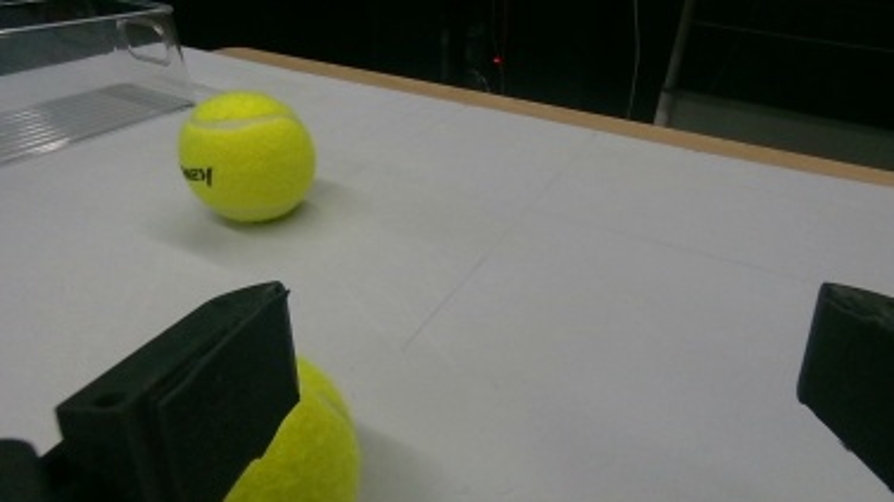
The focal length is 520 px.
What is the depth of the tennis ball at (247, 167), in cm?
25.0
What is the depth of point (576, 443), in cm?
17.7
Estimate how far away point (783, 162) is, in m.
0.43
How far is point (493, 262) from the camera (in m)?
0.26
